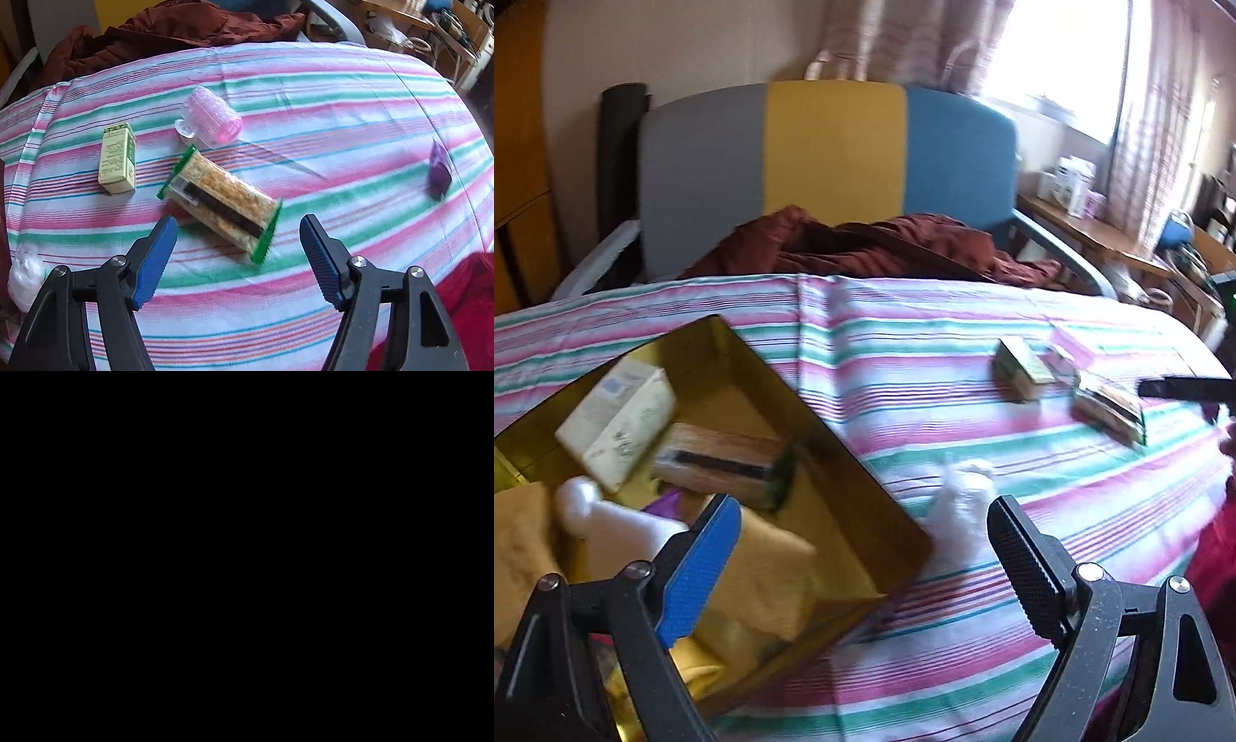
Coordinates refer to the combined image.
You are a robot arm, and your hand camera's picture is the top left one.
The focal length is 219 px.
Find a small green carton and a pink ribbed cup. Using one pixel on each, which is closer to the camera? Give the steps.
Small green carton: pixel (117, 157), depth ≈ 19.2 cm
Pink ribbed cup: pixel (212, 120), depth ≈ 21.6 cm
Compare the depths: 19.2 < 21.6
Closer to the camera: small green carton
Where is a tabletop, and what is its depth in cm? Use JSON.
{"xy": [313, 130], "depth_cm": 24.4}
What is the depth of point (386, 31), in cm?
63.0
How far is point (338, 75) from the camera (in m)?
0.30
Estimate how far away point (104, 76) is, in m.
0.31
